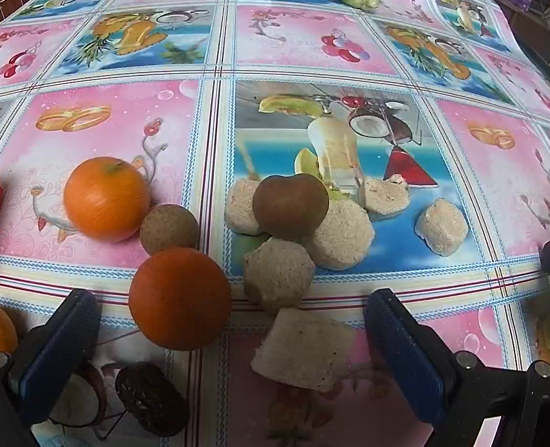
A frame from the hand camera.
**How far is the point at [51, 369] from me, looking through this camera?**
The depth is 6.5 cm.

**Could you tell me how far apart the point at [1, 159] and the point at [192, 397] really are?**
Roughly 17.0 cm in a straight line.

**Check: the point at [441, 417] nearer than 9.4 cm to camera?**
yep

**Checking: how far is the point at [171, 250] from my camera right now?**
Somewhere near 9.4 cm.

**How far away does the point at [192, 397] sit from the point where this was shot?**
It's roughly 9.5 cm from the lens.

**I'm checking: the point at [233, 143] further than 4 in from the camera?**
yep

